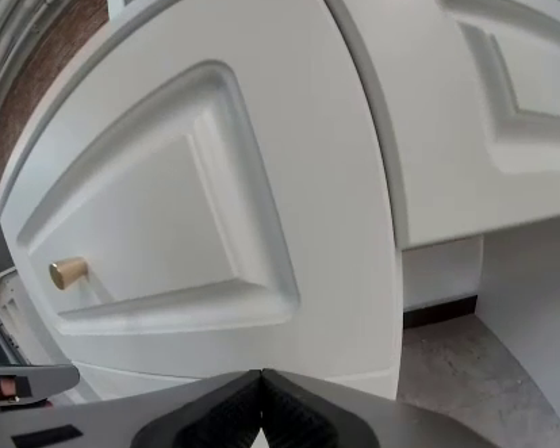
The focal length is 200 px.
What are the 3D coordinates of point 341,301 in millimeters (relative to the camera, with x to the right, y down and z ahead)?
(29, 35, 88)

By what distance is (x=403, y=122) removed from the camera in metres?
0.072

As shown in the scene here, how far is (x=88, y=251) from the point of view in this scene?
106mm

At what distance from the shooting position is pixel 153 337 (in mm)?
112

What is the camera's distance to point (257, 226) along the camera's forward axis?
88 millimetres

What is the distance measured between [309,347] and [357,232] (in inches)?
2.56

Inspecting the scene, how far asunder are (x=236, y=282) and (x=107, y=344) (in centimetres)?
15.7

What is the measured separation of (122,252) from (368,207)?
0.132m

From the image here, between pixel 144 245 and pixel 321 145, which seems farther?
pixel 144 245

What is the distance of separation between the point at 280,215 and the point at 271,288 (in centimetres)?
3.6

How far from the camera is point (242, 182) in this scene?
8.5 centimetres

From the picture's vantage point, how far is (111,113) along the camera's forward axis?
0.281 feet

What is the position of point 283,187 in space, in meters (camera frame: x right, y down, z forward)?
(0.001, -0.015, 0.082)

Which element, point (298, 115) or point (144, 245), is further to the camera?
point (144, 245)

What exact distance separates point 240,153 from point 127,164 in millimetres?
62

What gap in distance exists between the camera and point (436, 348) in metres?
0.570

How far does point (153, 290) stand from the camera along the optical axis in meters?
0.104

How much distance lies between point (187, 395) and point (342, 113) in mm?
125

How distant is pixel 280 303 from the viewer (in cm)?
9.5

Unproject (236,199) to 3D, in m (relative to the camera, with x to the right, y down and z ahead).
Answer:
(-0.019, -0.011, 0.087)
